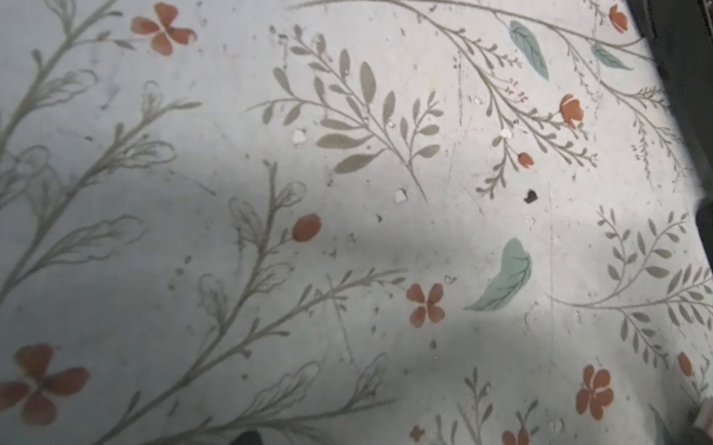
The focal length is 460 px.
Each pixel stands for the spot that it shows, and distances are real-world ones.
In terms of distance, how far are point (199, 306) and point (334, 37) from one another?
0.075 m

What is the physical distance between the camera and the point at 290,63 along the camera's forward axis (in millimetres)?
131

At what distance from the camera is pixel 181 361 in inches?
4.58

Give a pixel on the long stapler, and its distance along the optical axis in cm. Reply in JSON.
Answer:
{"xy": [693, 66], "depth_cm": 15.7}

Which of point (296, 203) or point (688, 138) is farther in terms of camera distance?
point (688, 138)

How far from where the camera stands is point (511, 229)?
14.4 cm

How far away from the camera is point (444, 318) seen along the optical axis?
0.439ft

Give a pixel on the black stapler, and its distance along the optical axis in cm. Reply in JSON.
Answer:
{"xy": [676, 16], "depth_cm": 15.8}

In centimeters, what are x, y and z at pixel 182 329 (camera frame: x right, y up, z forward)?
(-3.6, -2.2, 11.7)

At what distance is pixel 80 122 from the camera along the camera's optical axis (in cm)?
11.7

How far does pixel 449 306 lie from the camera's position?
135 millimetres

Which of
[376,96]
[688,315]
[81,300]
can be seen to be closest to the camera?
[81,300]

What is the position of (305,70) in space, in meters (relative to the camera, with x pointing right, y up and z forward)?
(-0.013, 0.039, 0.132)

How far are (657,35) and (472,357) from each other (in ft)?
0.483

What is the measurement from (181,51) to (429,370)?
0.328 feet

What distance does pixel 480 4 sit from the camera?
0.152m

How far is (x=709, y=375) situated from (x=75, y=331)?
0.670 feet

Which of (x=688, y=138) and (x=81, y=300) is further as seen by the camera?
(x=688, y=138)

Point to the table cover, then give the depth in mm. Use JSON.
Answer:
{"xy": [168, 221], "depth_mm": 119}

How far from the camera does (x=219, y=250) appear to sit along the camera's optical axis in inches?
4.76
